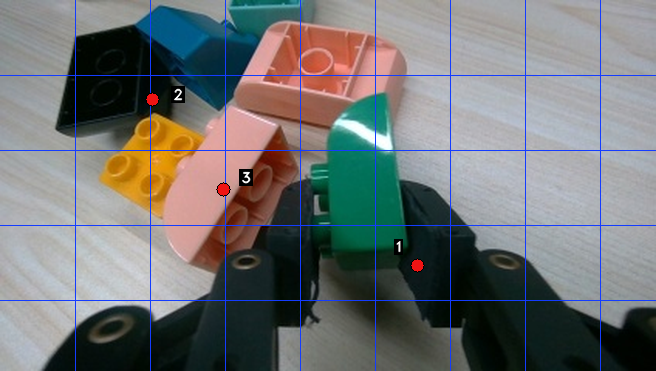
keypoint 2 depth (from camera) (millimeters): 133
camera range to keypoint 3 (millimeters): 95
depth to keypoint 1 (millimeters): 78
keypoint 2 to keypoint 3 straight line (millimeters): 65
